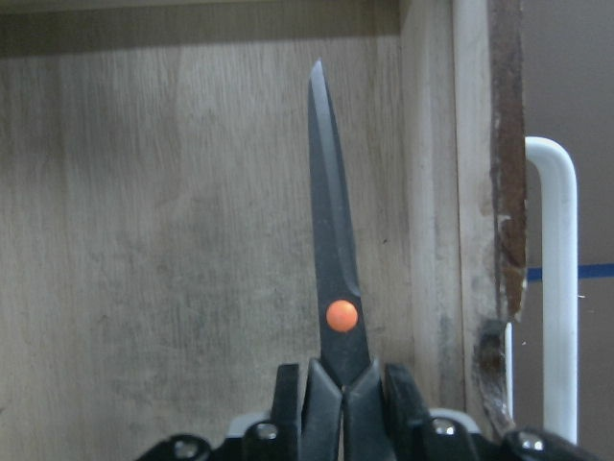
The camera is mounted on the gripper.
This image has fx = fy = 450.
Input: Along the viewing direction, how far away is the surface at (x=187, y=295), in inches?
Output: 8.1
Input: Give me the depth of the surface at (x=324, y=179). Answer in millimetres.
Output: 142
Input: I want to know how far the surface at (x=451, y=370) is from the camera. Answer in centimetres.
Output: 17.7
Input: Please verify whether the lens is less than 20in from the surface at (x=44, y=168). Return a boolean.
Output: true
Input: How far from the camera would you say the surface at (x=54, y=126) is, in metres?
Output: 0.197
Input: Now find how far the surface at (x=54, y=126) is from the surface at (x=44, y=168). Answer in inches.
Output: 0.8
